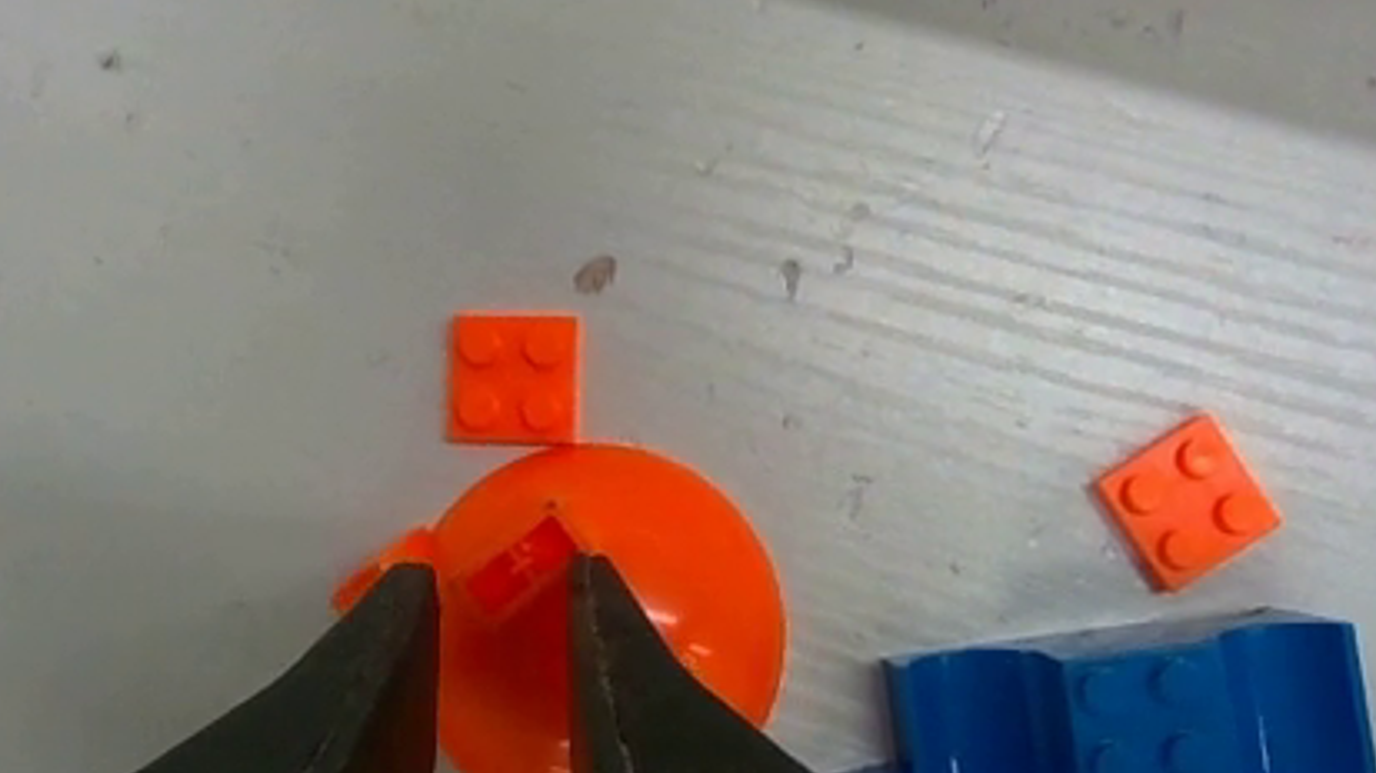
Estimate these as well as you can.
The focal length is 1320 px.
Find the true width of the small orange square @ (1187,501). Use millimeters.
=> Looks like 17 mm.
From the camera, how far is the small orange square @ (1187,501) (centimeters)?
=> 15.8 cm.
